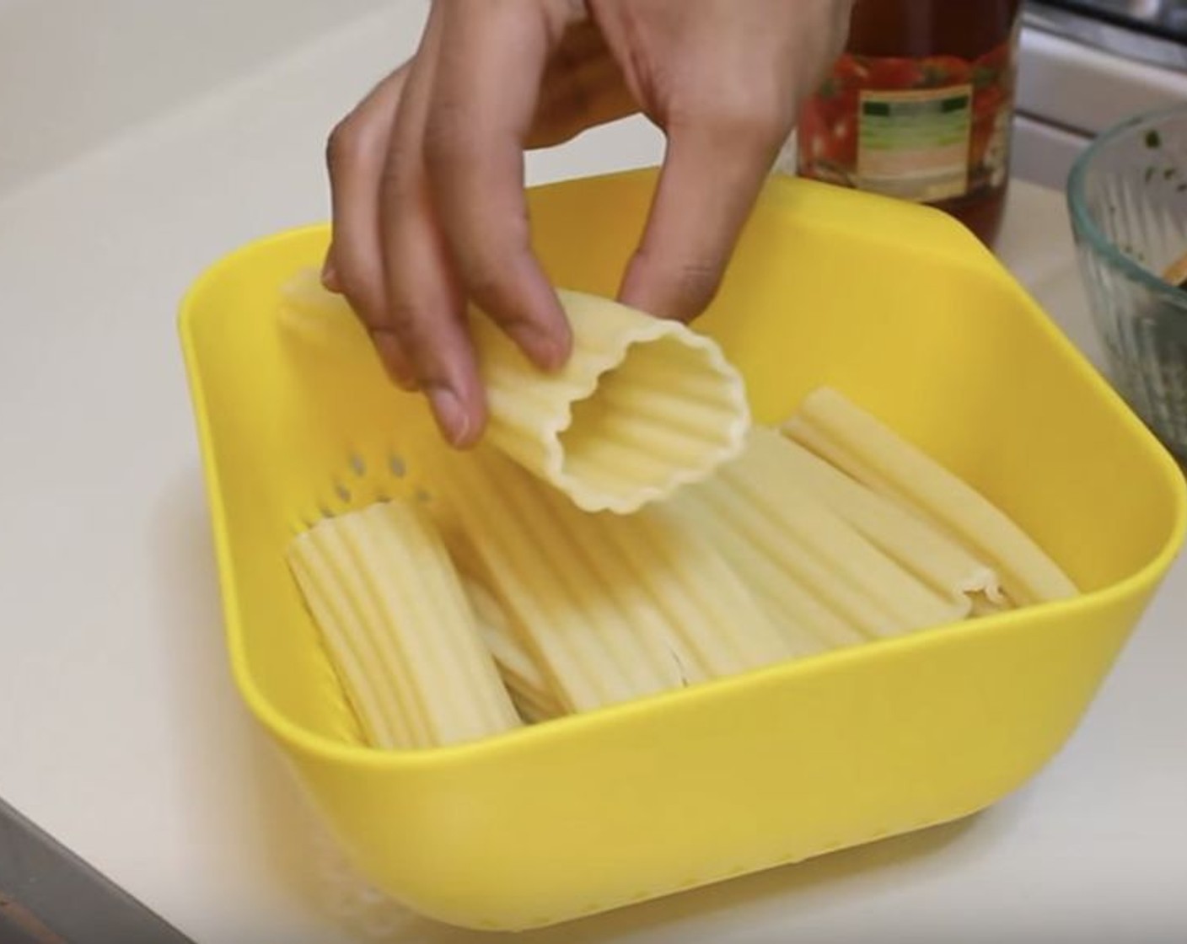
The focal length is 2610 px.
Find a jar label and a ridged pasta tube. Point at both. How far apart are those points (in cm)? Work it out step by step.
Jar label: pixel (913, 124), depth ≈ 86.9 cm
Ridged pasta tube: pixel (590, 403), depth ≈ 69.8 cm
Difference across the image ≈ 14.5 cm
Depth difference = 86.9 - 69.8 = 17.1 cm
Distance = sqrt(difference across the image^2 + depth difference^2) = sqrt(14.5^2 + 17.1^2) = 22.4 cm
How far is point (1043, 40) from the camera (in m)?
0.990
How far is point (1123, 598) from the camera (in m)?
0.629
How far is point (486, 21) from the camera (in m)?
0.699
